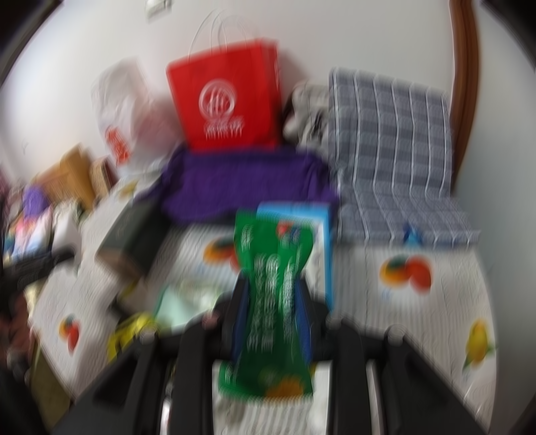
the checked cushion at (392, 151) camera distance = 307 millimetres
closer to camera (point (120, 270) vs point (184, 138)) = point (120, 270)
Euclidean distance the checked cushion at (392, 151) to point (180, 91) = 457 millimetres
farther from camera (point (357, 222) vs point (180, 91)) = point (180, 91)
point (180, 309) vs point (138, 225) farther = point (138, 225)
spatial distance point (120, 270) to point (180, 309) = 137 millimetres
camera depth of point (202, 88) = 350 millimetres
